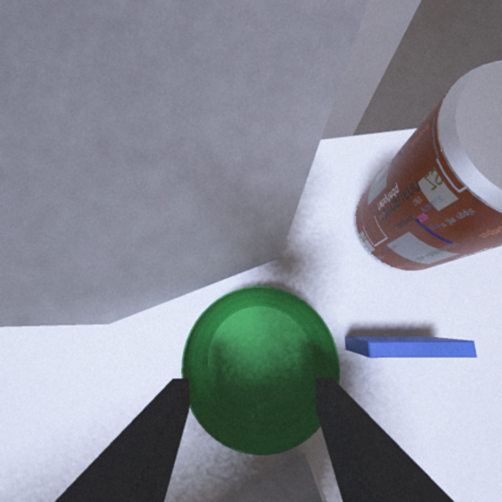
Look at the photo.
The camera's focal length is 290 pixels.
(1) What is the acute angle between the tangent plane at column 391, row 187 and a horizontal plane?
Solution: 90°
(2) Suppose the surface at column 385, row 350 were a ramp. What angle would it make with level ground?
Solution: 0°
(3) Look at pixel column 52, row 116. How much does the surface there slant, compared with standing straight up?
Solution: 0°
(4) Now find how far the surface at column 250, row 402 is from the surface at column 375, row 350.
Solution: 3 inches
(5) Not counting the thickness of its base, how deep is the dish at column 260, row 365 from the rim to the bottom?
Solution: 1 inch
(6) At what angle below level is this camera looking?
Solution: 76°
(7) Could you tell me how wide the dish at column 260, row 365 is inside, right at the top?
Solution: 4 inches
